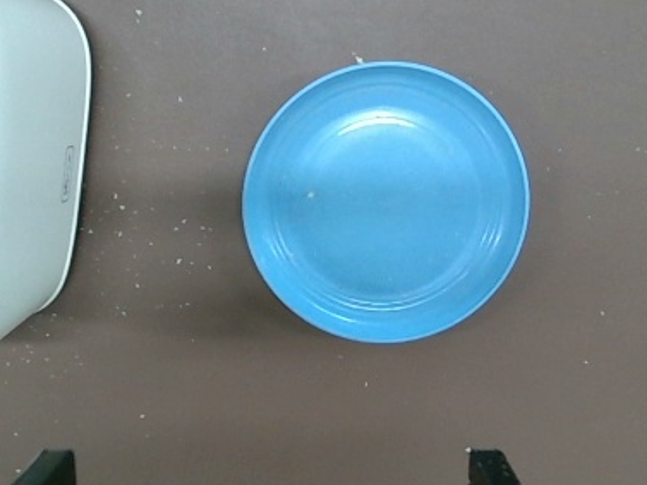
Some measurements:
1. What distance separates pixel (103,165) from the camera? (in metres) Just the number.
0.472
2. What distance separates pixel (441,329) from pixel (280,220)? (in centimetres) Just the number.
14.0
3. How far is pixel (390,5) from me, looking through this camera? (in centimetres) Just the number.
45.4
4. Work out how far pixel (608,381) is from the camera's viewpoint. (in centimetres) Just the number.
52.6
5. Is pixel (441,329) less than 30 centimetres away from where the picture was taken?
no
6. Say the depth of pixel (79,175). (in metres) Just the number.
0.459
